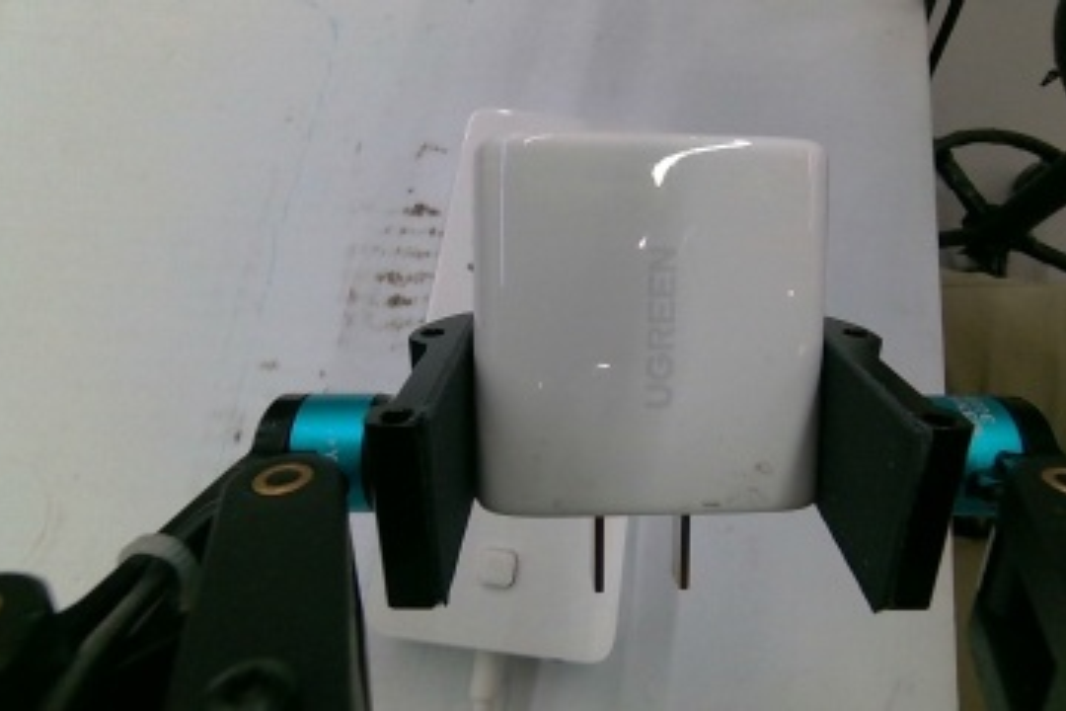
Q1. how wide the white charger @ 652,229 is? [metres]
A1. 0.048 m

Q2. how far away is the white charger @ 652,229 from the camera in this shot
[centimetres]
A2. 8.6 cm

